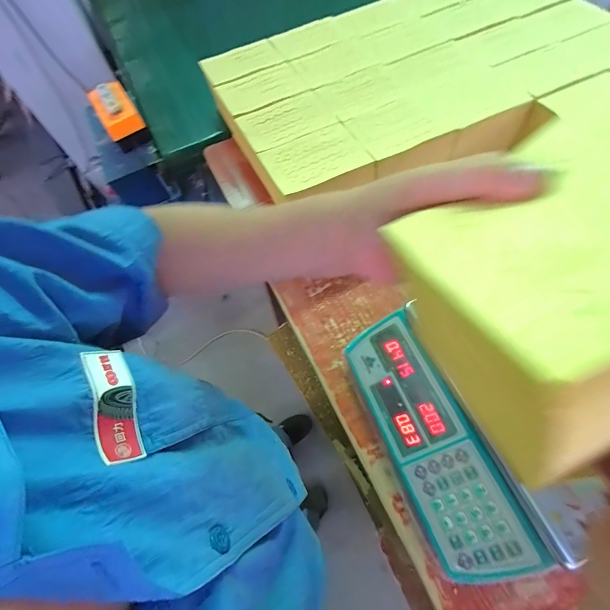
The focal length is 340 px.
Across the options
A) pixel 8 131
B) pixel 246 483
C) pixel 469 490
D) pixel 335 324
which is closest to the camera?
pixel 246 483

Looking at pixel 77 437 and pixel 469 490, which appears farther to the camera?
pixel 469 490

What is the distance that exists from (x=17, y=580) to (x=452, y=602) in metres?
0.431

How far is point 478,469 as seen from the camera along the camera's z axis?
36.5cm

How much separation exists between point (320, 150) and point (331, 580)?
1319 millimetres

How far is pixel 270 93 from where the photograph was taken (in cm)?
65.1

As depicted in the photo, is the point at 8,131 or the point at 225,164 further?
the point at 8,131

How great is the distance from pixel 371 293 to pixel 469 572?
0.368 m

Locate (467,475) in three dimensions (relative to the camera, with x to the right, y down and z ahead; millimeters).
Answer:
(179, 187, 369)

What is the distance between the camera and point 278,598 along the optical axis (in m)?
0.230

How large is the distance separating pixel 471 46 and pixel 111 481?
885 mm

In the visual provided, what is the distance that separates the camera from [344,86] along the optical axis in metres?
0.641

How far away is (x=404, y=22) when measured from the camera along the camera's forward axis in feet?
2.417

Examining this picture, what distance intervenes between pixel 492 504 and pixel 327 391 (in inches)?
9.07

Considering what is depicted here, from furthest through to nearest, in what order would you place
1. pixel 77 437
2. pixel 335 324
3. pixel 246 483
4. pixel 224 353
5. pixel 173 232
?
pixel 224 353 → pixel 335 324 → pixel 173 232 → pixel 246 483 → pixel 77 437

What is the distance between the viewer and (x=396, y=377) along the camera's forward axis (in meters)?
0.434

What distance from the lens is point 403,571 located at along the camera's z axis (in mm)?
772

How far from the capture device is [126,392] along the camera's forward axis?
22.0 cm

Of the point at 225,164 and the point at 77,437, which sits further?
the point at 225,164

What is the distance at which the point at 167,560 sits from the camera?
0.582ft

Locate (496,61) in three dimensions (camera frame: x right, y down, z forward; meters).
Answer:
(0.364, -0.462, 0.637)

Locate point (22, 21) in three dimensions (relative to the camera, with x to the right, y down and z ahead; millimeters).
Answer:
(-703, -706, 835)

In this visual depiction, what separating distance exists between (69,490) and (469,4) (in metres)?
1.106
